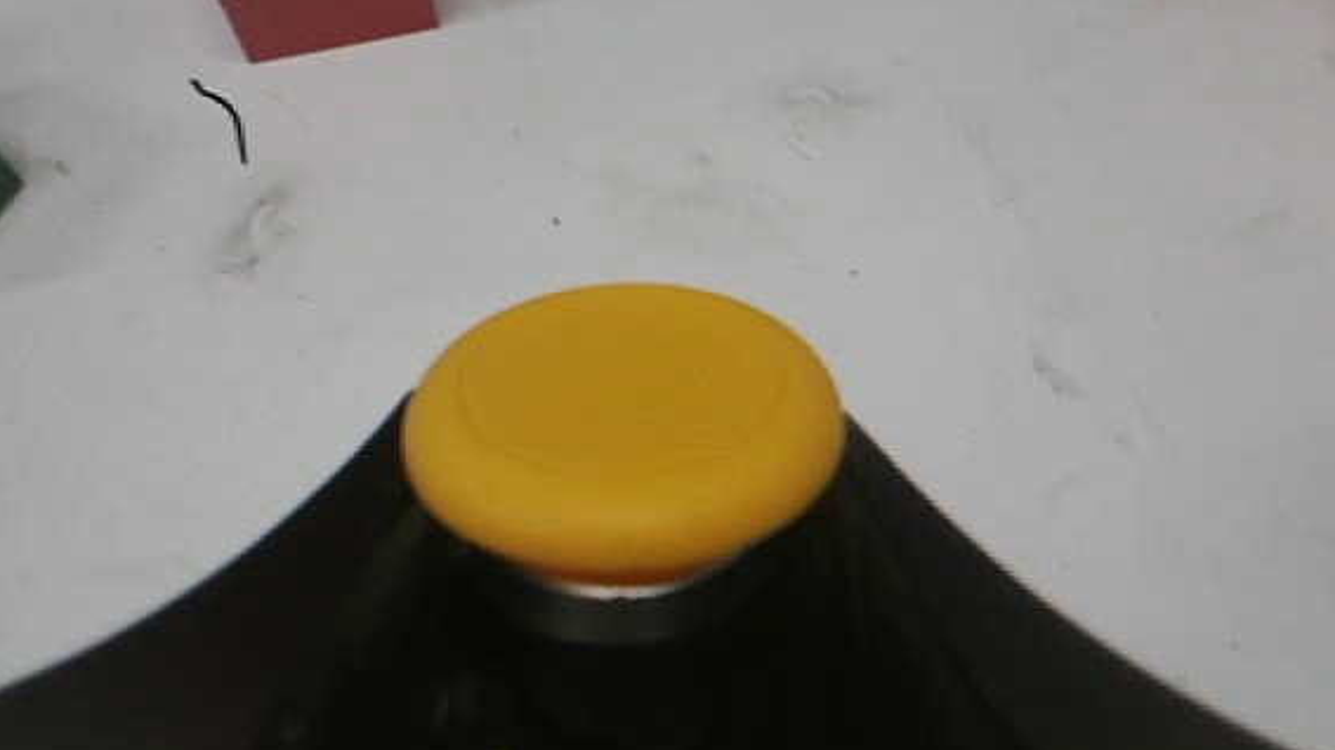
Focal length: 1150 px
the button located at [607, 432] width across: 37 mm.
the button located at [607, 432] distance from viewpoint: 95 mm.
